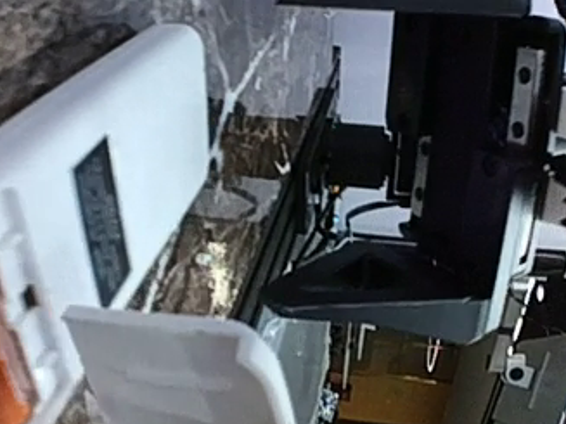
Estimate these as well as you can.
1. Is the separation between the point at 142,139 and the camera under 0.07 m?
nope
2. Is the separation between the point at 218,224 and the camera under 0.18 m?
nope
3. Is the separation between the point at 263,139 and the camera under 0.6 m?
yep
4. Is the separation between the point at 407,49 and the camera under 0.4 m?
yep
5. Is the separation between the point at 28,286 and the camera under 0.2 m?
yep
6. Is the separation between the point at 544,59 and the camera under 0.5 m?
yep
